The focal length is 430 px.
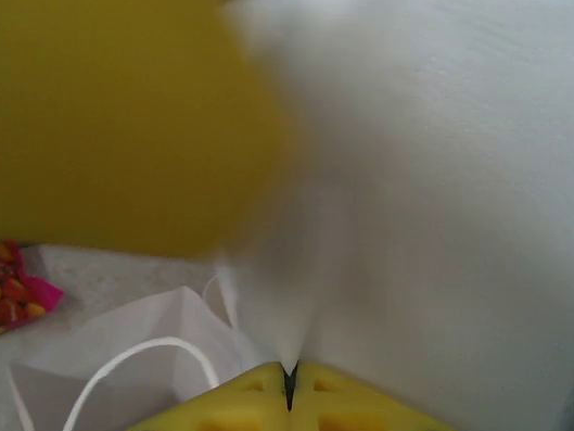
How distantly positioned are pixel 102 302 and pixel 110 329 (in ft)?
1.14

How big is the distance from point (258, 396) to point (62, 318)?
56.7 centimetres

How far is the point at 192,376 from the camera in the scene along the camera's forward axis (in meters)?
0.34

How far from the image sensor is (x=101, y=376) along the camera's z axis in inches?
7.81

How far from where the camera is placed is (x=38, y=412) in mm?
214

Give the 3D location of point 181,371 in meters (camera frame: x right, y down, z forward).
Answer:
(-0.085, 0.127, 0.342)

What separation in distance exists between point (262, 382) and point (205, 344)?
0.23m

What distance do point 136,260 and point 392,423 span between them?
0.65 metres

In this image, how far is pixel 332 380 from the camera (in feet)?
0.27

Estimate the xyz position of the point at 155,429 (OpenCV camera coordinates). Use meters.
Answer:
(-0.020, 0.032, 0.064)

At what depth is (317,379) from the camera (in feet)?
0.27

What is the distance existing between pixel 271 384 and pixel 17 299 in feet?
1.80

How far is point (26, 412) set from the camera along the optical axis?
208 mm

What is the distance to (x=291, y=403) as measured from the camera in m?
0.07

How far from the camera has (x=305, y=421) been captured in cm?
6.6

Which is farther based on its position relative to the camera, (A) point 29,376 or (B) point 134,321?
(B) point 134,321

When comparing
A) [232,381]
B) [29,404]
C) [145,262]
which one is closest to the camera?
[232,381]

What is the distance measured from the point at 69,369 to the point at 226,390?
223 millimetres

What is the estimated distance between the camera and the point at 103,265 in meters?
0.64

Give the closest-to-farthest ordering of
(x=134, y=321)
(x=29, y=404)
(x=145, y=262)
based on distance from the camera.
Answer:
(x=29, y=404), (x=134, y=321), (x=145, y=262)

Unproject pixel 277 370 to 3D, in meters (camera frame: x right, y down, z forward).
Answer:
(-0.002, 0.031, 0.085)

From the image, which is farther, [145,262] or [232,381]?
[145,262]
